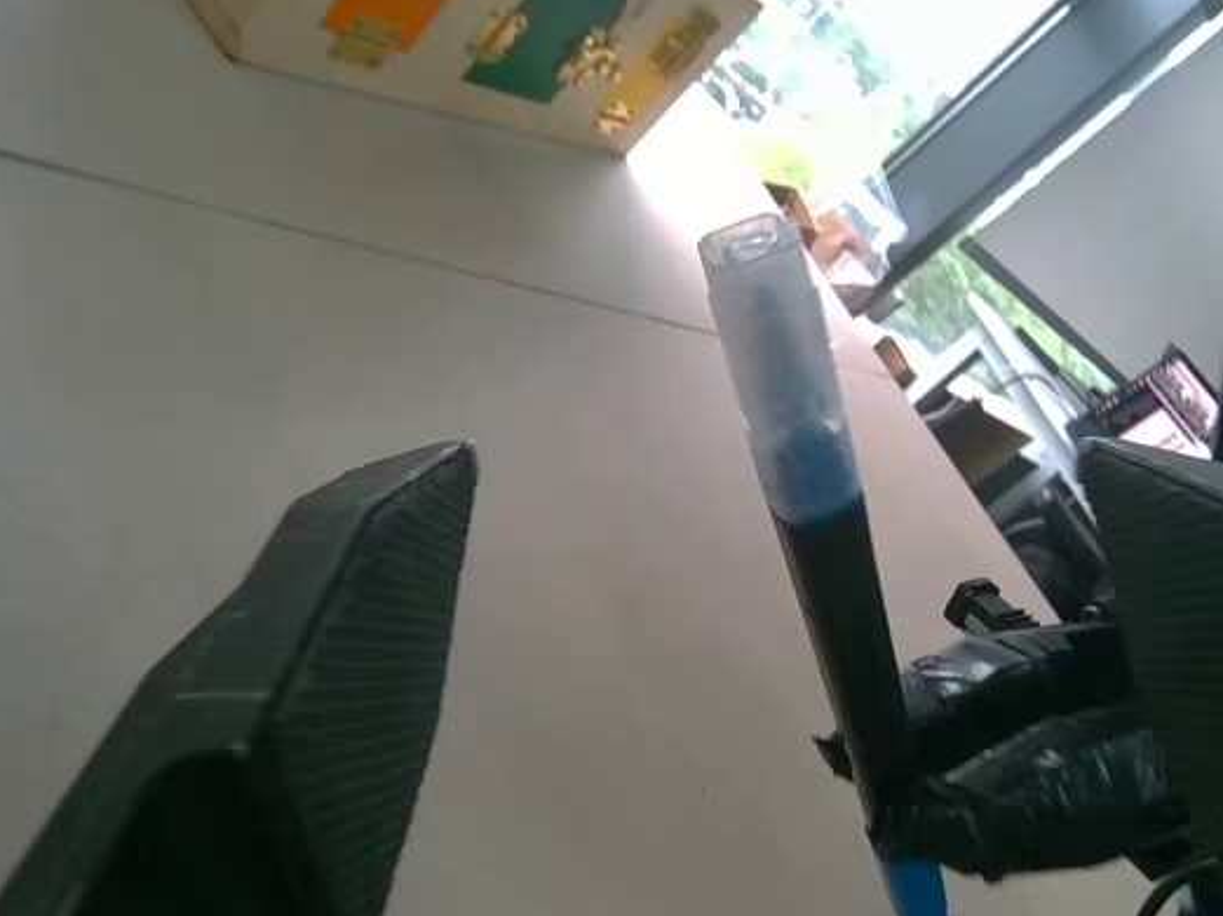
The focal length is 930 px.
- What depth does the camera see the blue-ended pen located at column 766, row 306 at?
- Approx. 10.6 cm.
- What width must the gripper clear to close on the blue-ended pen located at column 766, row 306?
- Approx. 1.1 cm.
